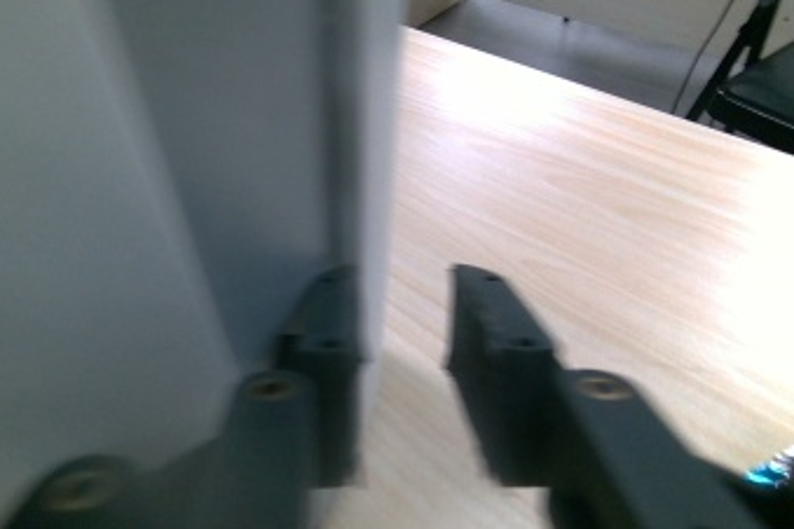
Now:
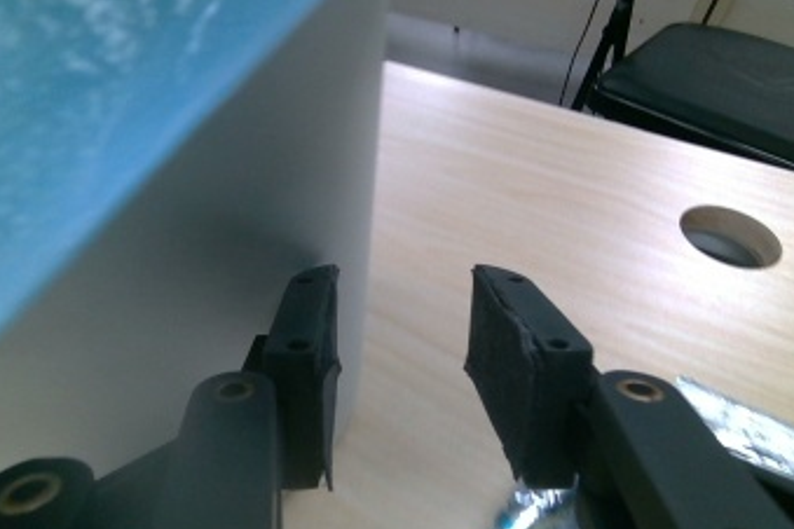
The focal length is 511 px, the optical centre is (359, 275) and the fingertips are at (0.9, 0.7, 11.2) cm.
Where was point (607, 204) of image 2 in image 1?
[726, 230]
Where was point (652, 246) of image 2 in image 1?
[774, 282]
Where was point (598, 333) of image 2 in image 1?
[704, 372]
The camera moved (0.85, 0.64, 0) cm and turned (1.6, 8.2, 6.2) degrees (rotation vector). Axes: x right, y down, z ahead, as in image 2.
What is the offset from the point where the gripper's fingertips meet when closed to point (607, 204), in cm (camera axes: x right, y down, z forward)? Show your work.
In image 1: (726, 230)
Lens distortion: small, but there's too little parallax to triangulate reliably
Estimated depth ~ 29.2 cm
Right of the camera = (x - centre x) * depth / focal length = (607 - 359) * 29.2 / 511 = 14.2 cm
Down from the camera = (y - centre y) * depth / focal length = (204 - 275) * 29.2 / 511 = -4.1 cm
From the fingertips = (right, down, depth) - fingertips = (14.2, -4.1, 29.2) - (0.9, 0.7, 11.2) = (13.3, -4.8, 18.0) cm
Between the fingers? no
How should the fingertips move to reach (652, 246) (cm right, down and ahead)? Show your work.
In image 1: (774, 282)
Lens distortion: small, but there's too little parallax to triangulate reliably
Estimated depth ~ 27.0 cm
Right of the camera = (x - centre x) * depth / focal length = (652 - 359) * 27.0 / 511 = 15.5 cm
Down from the camera = (y - centre y) * depth / focal length = (246 - 275) * 27.0 / 511 = -1.5 cm
From the fingertips = (right, down, depth) - fingertips = (15.5, -1.5, 27.0) - (0.9, 0.7, 11.2) = (14.6, -2.2, 15.8) cm
Between the fingers? no
